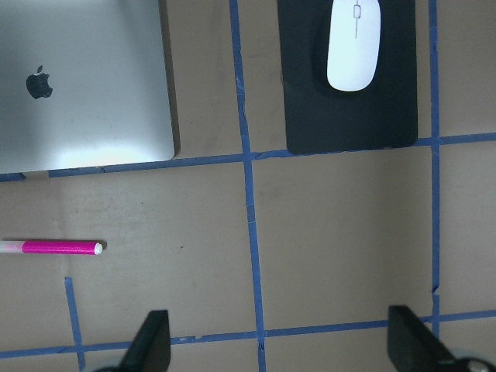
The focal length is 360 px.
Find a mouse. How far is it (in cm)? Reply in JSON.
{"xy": [355, 18], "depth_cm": 41.2}
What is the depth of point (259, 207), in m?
0.463
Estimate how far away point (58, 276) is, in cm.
47.2
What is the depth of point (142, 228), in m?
0.464
